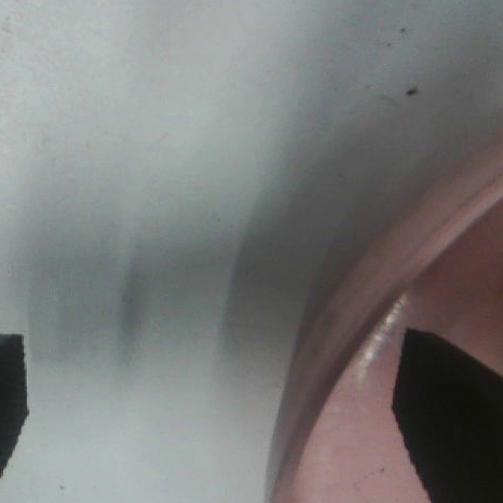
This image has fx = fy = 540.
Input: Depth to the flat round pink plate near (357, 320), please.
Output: About 13.7 cm
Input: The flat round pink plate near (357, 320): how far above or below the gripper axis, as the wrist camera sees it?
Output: 0.3 cm up
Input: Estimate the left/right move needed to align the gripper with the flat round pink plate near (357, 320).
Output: 3.7 cm to the right
